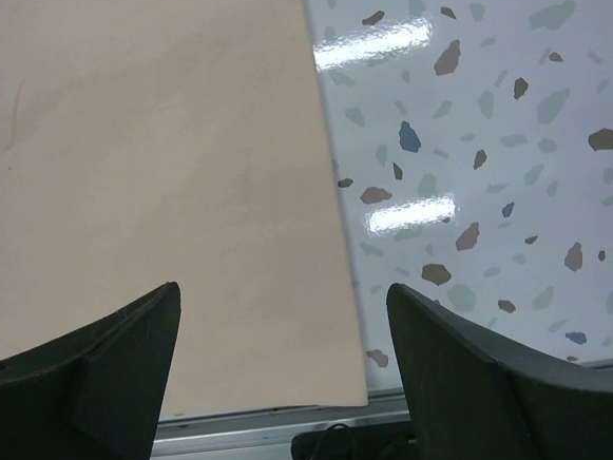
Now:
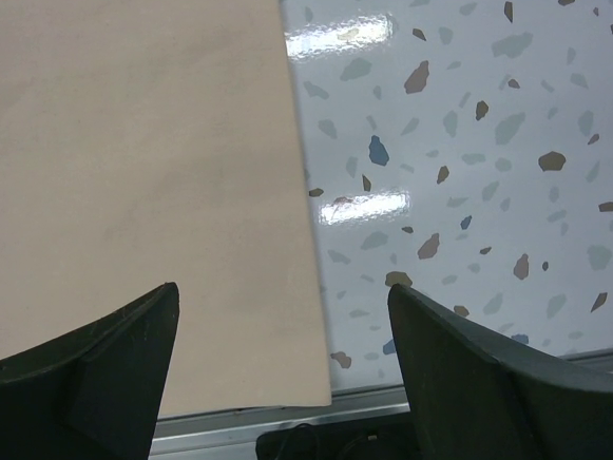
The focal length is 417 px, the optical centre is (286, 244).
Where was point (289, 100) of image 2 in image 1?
[315, 89]
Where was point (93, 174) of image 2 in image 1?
[127, 172]
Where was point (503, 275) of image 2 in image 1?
[553, 267]
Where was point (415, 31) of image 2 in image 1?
[443, 9]
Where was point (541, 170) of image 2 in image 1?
[592, 149]
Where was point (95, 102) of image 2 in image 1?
[127, 102]
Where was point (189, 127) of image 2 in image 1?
[216, 121]
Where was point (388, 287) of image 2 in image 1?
[425, 281]
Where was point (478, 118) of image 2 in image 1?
[517, 97]
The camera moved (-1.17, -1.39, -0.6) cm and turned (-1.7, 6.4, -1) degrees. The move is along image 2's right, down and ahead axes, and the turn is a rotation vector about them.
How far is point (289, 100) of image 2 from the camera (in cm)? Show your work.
Same point in image 1: (315, 89)
Lens distortion: small
Corrected for the turn = (315, 89) rotated by (1.7, -6.4, 1) degrees = (271, 75)
Parallax in y = 75 - 100 = -25 px
Pixels from centre = 75 - 244 = -169 px
Depth = (focal length * move down - pixels from centre * move ahead) / parallax = (417 * (-1.39) - (-169) * (-0.6)) / (-25) = (-579.63 - 101.4) / (-25) = -681.03 / (-25) = 27.2 cm
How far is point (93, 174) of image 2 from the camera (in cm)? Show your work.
Same point in image 1: (127, 172)
Lens distortion: small
Corrected for the turn = (127, 172) rotated by (1.7, -6.4, 1) degrees = (71, 152)
Parallax in x = 71 - 93 = -22 px
Pixels from centre = 71 - 286 = -215 px
Depth = (focal length * move right - pixels from centre * move ahead) / parallax = (417 * (-1.17) - (-215) * (-0.6)) / (-22) = (-487.89 - 129) / (-22) = -616.89 / (-22) = 28.0 cm
